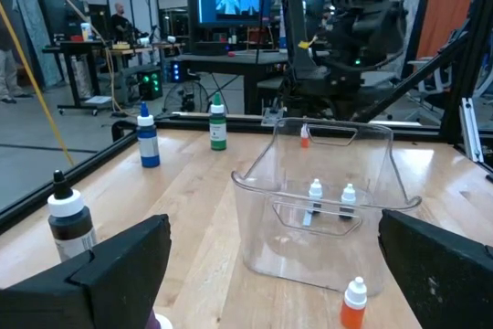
Input: After flipping this image so left swaps with right, is the container at [322, 254] on the right or left?
Output: left
Input: Moving the orange bottle at [355, 293] the least distance sideways to touch a side border, which border, left or right, would it touch?
Output: right
